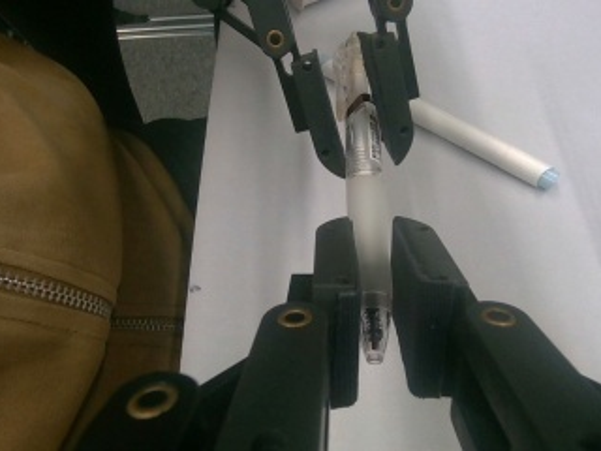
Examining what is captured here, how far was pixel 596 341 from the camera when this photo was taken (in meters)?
0.173

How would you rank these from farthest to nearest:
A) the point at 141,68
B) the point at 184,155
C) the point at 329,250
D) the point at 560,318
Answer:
the point at 141,68 → the point at 184,155 → the point at 560,318 → the point at 329,250

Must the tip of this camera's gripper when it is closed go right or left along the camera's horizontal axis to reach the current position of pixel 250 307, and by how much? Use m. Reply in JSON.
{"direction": "left", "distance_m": 0.039}

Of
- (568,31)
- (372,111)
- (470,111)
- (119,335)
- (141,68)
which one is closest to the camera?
(372,111)

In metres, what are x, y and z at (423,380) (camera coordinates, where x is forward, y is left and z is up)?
(0.078, -0.024, -0.030)

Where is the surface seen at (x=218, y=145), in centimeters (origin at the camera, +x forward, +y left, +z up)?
(23.2, 4.5, 4.5)

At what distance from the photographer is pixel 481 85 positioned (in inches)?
9.32

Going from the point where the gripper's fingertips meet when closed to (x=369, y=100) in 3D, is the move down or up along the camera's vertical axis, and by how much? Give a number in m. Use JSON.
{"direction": "up", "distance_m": 0.049}

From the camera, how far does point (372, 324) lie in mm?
88

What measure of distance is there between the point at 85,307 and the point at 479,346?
0.160 m

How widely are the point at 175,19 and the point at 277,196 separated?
4.039ft

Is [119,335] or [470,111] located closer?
[119,335]

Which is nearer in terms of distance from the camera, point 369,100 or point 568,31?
point 369,100

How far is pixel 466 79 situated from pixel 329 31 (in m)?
0.093

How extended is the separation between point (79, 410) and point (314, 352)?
161 millimetres

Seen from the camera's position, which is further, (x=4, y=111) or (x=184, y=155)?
(x=184, y=155)

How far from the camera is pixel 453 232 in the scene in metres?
0.200

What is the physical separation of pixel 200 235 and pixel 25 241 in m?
0.073

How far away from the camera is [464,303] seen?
2.80 inches

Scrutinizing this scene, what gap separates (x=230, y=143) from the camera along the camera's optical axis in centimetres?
23.2

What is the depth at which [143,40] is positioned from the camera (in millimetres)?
1203

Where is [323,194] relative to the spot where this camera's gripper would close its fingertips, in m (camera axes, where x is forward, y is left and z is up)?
(0.103, 0.003, 0.025)

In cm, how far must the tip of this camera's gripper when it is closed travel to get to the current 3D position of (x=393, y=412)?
9.4

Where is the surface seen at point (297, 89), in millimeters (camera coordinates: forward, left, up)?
(130, 1, 43)

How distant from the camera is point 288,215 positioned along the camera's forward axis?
0.211 meters

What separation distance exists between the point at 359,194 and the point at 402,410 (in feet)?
0.378

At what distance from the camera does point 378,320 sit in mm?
88
